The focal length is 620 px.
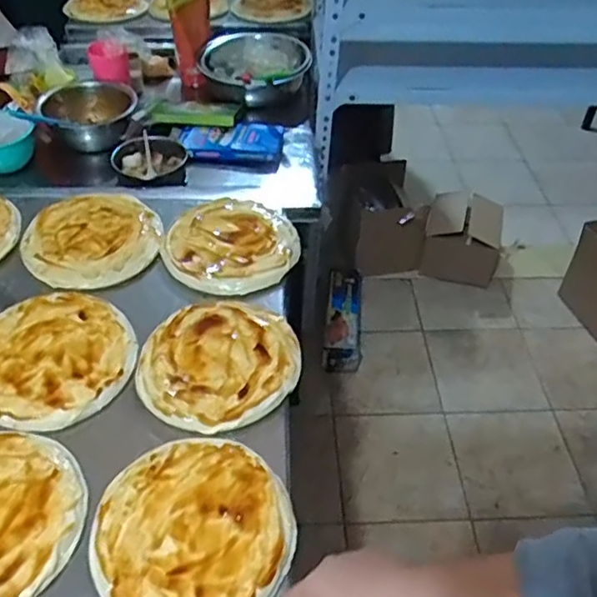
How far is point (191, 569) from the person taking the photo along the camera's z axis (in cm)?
59.6

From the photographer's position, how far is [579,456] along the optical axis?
1.596 m

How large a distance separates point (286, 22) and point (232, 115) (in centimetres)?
44.2

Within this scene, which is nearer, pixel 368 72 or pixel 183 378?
pixel 183 378

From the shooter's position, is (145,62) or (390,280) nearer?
(145,62)

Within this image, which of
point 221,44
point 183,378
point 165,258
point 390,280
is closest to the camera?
point 183,378

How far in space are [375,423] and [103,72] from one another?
1.074m

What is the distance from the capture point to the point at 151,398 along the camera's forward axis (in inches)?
29.09

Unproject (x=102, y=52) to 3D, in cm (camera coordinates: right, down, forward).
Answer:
(-41.4, -52.2, 131.8)

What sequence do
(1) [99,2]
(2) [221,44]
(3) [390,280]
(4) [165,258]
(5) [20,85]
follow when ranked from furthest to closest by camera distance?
(3) [390,280] > (1) [99,2] > (2) [221,44] > (5) [20,85] > (4) [165,258]

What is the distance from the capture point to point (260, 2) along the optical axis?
1.626 m

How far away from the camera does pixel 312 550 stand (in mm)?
1386

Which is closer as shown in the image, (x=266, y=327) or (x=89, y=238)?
(x=266, y=327)

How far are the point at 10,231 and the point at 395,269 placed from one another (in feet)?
4.303

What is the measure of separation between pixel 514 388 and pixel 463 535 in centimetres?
46.3

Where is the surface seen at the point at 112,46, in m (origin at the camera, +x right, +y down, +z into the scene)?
(-0.395, -0.537, 1.325)

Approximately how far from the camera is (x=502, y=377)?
69.51 inches

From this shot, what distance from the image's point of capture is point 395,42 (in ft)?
4.461

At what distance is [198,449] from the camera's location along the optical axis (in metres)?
0.686

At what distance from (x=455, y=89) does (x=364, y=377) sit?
808mm

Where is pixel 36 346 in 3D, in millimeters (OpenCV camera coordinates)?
(-335, 61, 795)

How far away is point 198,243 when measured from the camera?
931 mm

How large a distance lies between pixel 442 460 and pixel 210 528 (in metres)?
1.096
